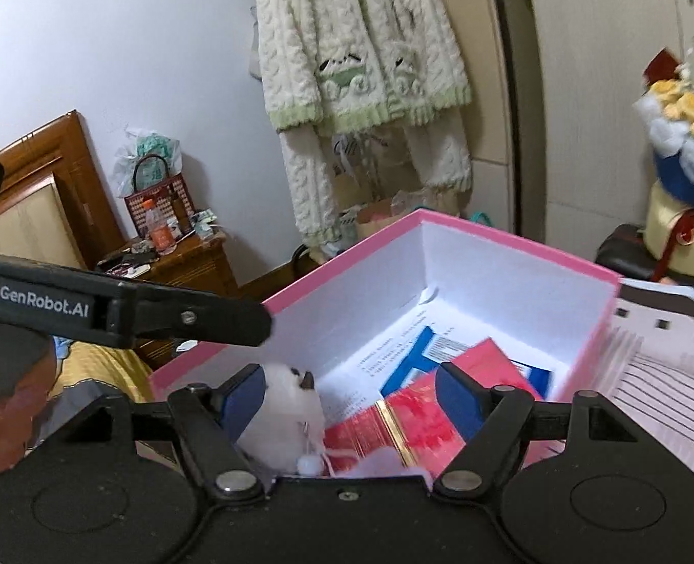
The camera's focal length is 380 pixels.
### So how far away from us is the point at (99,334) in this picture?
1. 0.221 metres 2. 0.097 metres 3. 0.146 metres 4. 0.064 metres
2. 0.097 metres

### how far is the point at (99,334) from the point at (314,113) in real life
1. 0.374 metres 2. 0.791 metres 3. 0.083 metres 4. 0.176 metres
2. 0.791 metres

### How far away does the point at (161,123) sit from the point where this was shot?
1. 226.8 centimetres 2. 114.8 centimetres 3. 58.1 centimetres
2. 114.8 centimetres

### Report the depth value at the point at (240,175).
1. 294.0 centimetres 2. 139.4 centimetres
2. 139.4 centimetres

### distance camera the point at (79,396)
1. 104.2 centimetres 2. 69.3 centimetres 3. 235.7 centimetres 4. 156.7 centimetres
2. 69.3 centimetres

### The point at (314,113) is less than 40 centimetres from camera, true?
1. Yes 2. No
2. No

